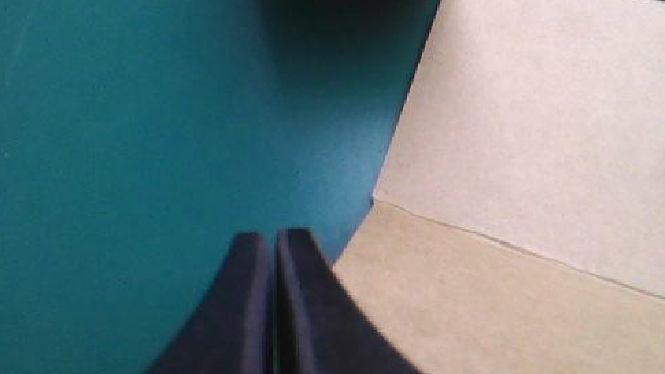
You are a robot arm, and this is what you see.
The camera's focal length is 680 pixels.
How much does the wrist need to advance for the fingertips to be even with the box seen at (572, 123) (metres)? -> Close to 0.100 metres.
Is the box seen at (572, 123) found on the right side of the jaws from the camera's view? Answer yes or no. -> yes
